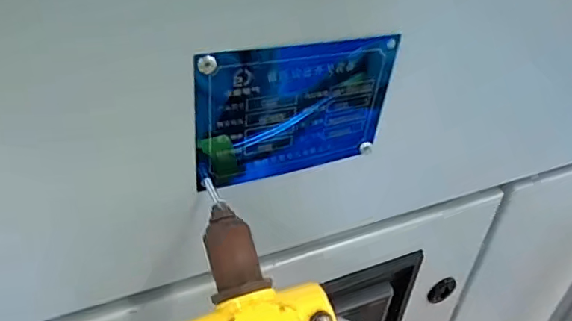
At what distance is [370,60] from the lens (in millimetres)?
236

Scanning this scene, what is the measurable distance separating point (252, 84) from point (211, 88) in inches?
0.71

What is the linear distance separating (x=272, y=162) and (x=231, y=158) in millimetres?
23

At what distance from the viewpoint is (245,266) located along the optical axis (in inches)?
8.37

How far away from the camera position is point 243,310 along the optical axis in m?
0.20

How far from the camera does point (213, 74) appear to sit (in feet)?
0.67

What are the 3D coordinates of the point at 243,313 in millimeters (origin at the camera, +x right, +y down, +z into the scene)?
(-17, 61, 200)

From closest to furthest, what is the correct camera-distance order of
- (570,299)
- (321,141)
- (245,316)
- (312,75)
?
(245,316), (312,75), (321,141), (570,299)

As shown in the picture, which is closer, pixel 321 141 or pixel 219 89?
pixel 219 89

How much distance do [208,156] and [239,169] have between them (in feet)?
0.06

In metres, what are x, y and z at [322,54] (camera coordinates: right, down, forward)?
(0.016, -0.048, 0.222)

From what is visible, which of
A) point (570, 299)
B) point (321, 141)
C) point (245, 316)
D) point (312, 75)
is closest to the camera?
point (245, 316)

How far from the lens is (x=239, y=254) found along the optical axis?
213mm

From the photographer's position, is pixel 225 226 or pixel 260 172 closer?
pixel 225 226

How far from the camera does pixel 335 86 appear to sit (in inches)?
9.27

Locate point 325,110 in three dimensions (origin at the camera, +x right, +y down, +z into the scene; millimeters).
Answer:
(19, -24, 241)

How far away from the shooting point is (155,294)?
0.891ft

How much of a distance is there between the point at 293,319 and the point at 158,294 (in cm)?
10.0

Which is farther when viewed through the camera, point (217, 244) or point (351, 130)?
point (351, 130)

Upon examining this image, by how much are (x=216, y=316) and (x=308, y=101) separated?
4.07 inches

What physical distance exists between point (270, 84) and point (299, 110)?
0.02 metres

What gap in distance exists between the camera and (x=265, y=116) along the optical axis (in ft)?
0.74

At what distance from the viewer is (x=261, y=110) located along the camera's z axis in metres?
0.22
